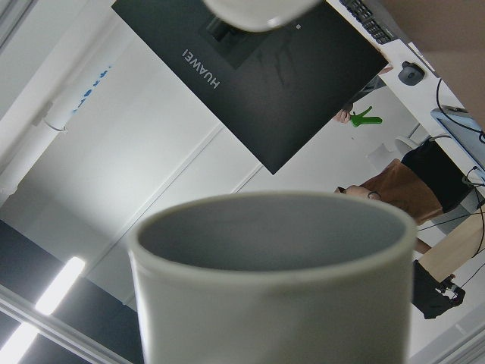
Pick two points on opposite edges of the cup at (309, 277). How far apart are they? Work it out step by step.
Real size ≈ 7.9 cm
Opposite edges: (134, 277), (411, 277)
Size in the image = 411 - 134 = 277 px
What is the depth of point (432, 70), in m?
0.91
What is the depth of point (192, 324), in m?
0.08
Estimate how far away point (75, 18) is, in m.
1.75
